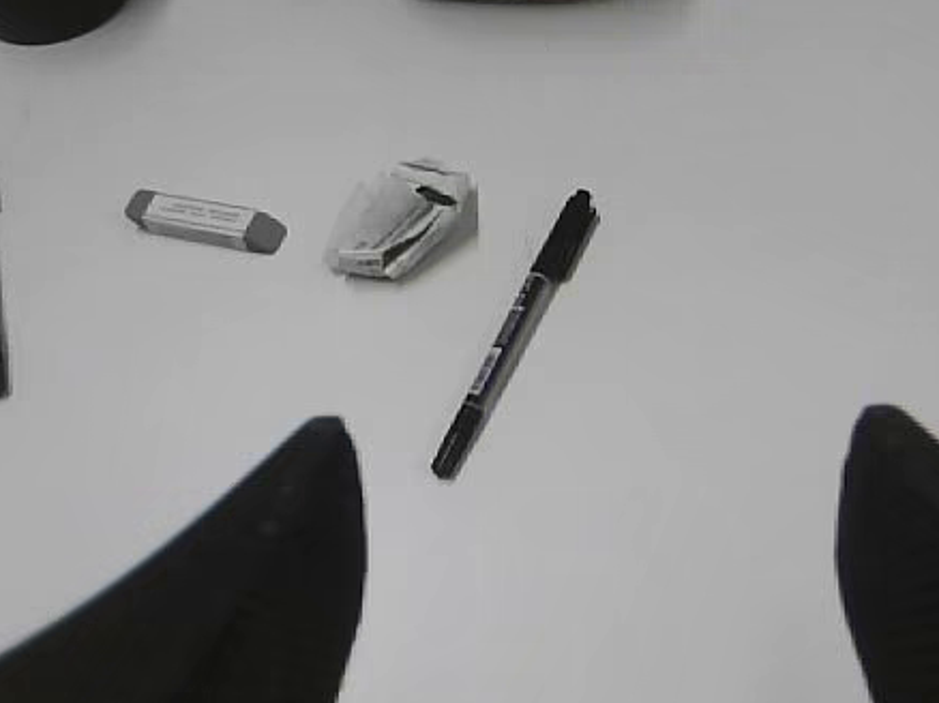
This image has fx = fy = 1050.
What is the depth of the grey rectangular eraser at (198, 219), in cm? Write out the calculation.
Actual span: about 6.7 cm
Endpoints: (127, 206), (283, 236)
Apparent span = sqrt((283 - 127)^2 + (236 - 206)^2) = 159 px
Distance from the camera = focal length * actual span / apparent span = 1050 * 6.7 / 159 = 44.2 cm
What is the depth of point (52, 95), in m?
0.501
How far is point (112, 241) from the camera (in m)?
0.450
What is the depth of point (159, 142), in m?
0.484
